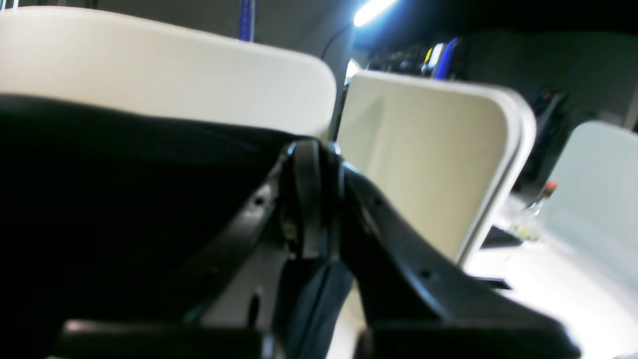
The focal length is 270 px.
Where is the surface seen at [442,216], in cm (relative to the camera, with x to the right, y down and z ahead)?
(16.4, 4.9, 36.6)

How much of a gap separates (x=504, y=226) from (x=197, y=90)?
3.763 feet

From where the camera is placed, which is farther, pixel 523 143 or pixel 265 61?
pixel 265 61

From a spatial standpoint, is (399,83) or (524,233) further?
(524,233)

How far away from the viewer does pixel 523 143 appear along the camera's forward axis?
0.262 m

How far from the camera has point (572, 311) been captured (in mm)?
674

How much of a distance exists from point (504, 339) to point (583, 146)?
1.340m

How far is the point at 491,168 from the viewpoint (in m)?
0.292

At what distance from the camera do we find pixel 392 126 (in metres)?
0.516

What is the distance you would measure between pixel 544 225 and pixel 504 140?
3.599ft

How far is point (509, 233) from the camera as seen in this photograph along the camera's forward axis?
3.298 ft

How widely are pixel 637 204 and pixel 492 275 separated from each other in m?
0.546

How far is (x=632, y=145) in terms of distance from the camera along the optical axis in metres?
0.850

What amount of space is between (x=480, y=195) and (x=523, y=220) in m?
1.085

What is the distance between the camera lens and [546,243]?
1.007 m

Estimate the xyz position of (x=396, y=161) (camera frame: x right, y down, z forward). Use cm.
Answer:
(13.9, -3.3, 49.8)

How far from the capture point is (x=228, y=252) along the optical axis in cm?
6.5

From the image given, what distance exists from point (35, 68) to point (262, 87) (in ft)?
1.201

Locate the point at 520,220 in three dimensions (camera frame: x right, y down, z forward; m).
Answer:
(0.839, 0.168, 1.135)

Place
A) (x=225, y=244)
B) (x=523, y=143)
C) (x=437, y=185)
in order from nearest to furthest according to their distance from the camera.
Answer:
(x=225, y=244) → (x=523, y=143) → (x=437, y=185)

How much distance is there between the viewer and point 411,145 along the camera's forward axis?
0.454 m

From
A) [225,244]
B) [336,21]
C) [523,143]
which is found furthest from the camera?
[336,21]

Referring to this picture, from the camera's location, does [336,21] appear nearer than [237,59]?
No
